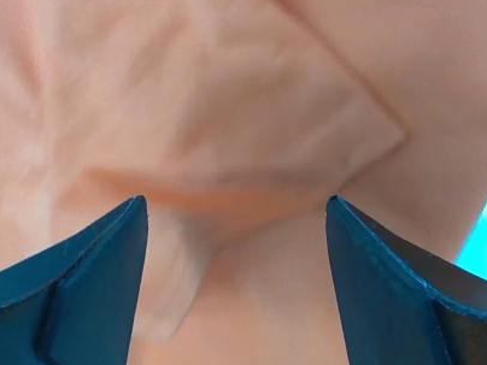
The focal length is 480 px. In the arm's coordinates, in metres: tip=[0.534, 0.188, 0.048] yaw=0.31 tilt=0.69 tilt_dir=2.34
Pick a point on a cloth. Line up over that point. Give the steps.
Cloth: pixel (236, 40)
Spot straight below the gripper: (264, 178)
Offset right in the picture ≈ -0.010 m
Offset up in the picture ≈ 0.050 m
Picture right, in the arm's axes = (cos(yaw), sin(yaw)) = (cos(0.31), sin(0.31)) = (0.952, 0.305)
Picture up, in the arm's axes = (-sin(yaw), cos(yaw)) = (-0.305, 0.952)
Move = offset right × picture right + offset up × picture up = -0.010 × (0.952, 0.305) + 0.050 × (-0.305, 0.952) = (-0.025, 0.045) m
New position = tip + move = (0.534, 0.188) + (-0.025, 0.045) = (0.509, 0.233) m
Length of the move = √((-0.025)² + 0.045²) = 0.051 m
Lined up before moving (within 0.02 m)? 0.051 ≥ 0.02, so no
